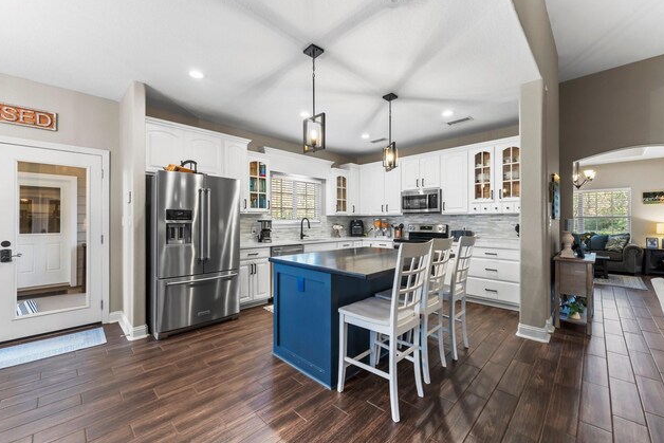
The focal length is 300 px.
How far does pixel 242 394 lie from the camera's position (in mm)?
2124

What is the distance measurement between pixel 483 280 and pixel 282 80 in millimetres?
3781

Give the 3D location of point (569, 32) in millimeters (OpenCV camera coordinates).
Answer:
(2694, -2151, 3360)

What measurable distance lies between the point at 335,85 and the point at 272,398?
295 centimetres

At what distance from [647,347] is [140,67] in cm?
557

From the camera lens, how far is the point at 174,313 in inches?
124

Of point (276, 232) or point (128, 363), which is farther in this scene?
point (276, 232)

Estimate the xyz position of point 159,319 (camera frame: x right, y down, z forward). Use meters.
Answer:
(-1.80, 1.02, 3.06)

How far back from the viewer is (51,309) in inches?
126

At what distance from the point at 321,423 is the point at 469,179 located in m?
4.09

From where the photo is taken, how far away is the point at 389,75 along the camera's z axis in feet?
9.70

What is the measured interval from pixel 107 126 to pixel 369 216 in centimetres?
469

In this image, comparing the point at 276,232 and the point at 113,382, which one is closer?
the point at 113,382

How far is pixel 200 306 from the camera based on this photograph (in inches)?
131

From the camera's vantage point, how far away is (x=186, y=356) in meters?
2.71

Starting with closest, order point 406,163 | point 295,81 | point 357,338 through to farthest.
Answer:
point 357,338
point 295,81
point 406,163

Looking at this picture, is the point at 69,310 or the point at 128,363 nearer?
the point at 128,363

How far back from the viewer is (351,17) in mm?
2122

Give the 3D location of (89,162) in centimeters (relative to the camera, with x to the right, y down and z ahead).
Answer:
(-282, -69, 341)

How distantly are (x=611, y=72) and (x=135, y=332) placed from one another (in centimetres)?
670

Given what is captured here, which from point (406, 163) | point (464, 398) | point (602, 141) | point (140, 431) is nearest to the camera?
point (140, 431)

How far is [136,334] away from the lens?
10.2 feet

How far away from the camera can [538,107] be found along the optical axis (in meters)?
3.03
